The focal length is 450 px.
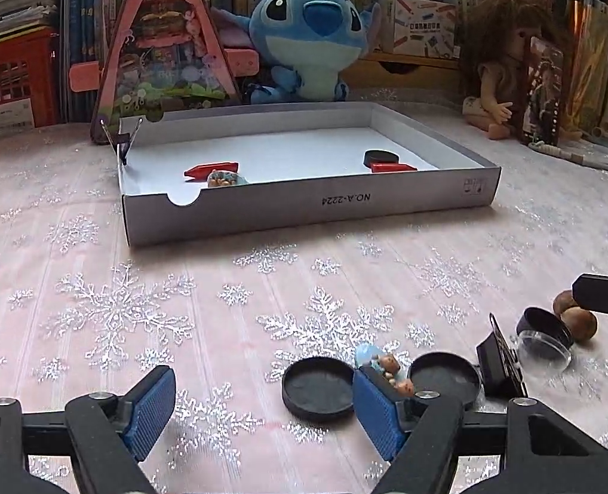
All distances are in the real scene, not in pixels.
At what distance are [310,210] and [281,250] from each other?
4.1cm

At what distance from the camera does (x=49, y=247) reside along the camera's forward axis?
0.866 feet

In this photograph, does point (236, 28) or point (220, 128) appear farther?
point (236, 28)

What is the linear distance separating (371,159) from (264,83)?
208 millimetres

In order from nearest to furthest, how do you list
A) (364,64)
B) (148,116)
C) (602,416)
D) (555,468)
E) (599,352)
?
1. (555,468)
2. (602,416)
3. (599,352)
4. (148,116)
5. (364,64)

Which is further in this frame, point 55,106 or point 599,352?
point 55,106

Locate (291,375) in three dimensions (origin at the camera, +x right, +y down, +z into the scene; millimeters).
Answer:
(-5, 55, 187)

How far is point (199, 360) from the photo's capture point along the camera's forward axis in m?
0.195

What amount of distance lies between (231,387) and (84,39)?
1.735 feet

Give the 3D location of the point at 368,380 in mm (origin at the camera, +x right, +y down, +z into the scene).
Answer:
(20, 40, 130)

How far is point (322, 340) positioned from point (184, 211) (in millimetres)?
120

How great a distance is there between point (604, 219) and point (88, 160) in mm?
524

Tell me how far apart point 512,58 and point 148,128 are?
535mm

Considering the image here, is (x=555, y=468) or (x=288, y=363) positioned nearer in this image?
(x=555, y=468)

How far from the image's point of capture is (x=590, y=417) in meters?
0.173

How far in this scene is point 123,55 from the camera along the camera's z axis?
447 mm

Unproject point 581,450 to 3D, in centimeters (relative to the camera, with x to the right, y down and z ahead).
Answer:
(5.7, 4.0, 7.1)

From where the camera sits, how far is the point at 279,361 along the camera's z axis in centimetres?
20.0

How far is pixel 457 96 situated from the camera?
69.3cm

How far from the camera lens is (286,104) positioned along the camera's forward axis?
49.8cm

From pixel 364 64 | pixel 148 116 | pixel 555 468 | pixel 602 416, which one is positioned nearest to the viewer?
pixel 555 468

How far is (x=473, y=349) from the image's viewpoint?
0.213m

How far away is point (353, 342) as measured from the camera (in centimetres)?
21.3
